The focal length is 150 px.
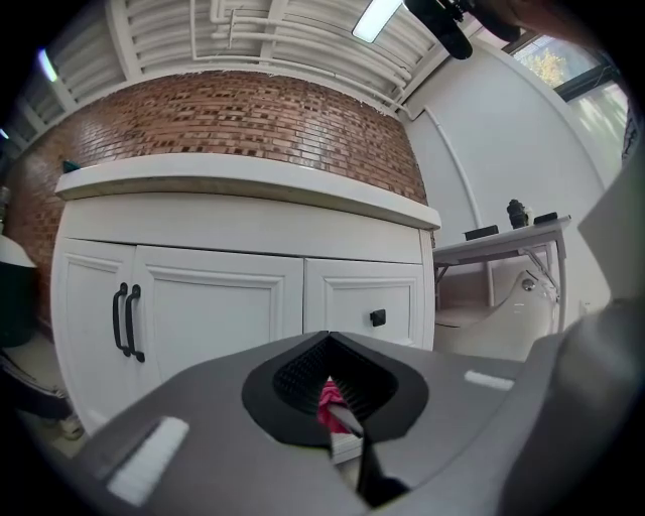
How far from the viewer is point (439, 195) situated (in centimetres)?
108.7

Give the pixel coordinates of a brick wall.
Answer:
[241, 116]

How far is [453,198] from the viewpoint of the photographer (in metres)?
0.99

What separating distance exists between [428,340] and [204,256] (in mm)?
515

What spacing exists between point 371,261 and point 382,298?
0.08 meters

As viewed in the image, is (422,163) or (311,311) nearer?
(311,311)

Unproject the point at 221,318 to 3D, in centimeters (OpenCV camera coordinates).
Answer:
(-15.2, 9.3, 19.3)

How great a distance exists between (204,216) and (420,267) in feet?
1.51

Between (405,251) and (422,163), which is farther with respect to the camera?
(422,163)

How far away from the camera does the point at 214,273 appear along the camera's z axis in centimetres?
19.8

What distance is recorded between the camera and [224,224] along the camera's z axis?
0.21 metres

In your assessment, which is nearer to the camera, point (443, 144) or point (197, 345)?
point (197, 345)

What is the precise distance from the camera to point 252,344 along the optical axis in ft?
0.66

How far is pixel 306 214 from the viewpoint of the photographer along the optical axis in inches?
10.38

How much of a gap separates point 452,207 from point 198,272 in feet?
5.08

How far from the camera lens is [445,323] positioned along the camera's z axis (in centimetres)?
51.2

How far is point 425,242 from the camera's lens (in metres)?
0.36

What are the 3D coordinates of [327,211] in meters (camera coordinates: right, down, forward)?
(0.007, -0.086, 0.278)
